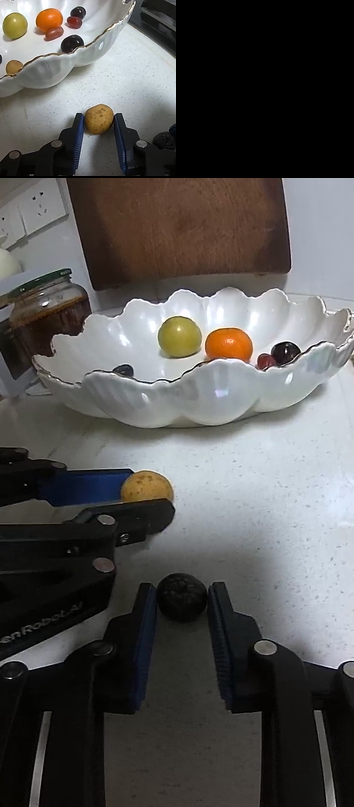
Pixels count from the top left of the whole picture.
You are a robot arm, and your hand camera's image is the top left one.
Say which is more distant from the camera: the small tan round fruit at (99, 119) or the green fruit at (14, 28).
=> the green fruit
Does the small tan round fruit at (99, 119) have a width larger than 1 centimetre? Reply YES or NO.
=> YES
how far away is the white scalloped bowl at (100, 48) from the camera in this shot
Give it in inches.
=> 4.9 inches
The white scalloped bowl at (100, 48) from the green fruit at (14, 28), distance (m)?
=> 0.173 metres
